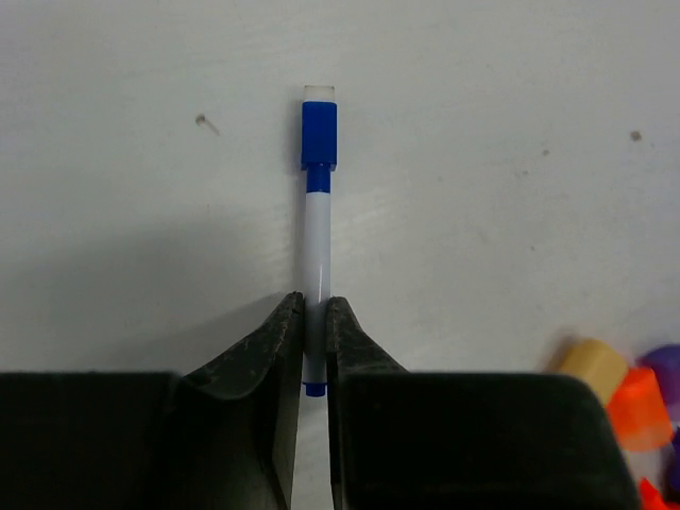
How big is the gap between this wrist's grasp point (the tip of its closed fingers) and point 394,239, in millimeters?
46

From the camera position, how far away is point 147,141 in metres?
0.148

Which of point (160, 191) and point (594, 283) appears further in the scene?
point (594, 283)

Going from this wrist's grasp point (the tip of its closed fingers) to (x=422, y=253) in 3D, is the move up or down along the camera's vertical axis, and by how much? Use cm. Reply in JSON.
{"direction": "up", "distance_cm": 1.9}

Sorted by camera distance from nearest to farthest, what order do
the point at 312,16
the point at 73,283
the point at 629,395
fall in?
the point at 73,283
the point at 312,16
the point at 629,395

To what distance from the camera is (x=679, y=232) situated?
0.693ft

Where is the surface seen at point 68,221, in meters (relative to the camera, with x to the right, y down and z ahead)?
(-0.091, -0.013, 0.142)

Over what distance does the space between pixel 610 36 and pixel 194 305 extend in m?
0.229

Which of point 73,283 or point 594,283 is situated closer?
point 73,283

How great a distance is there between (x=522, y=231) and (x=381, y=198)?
0.069 metres

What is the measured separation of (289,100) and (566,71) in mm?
134

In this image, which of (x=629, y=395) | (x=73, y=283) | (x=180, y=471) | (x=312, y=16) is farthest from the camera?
(x=629, y=395)

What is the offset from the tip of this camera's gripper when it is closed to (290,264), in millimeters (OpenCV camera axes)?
(-11, -15, 12)

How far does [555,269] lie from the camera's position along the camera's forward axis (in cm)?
19.2

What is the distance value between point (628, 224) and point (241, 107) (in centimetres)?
19.0

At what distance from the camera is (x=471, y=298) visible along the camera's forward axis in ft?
0.593

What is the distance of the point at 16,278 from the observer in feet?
0.452

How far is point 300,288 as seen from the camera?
0.162 m

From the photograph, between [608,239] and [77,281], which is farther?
[608,239]

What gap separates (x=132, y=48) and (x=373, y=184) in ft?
0.332

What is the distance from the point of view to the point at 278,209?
16.0 cm

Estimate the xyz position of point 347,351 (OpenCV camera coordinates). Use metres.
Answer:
(0.004, 0.021, 0.093)

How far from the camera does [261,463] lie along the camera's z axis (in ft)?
0.230

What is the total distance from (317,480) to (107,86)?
0.166 meters

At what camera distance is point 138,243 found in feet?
0.484

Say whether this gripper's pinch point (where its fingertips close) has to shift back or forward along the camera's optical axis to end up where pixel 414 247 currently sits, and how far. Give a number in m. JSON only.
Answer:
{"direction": "forward", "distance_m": 0.025}

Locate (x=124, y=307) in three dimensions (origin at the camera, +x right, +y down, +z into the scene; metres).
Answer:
(-0.073, 0.017, 0.146)
